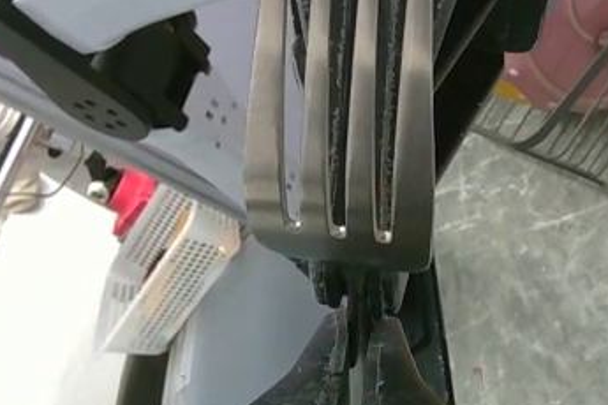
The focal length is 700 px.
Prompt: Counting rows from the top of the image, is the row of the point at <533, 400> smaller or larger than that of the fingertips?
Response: larger

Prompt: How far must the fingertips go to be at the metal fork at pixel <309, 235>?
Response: about 37 millimeters

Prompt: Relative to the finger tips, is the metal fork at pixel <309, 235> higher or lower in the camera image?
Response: higher

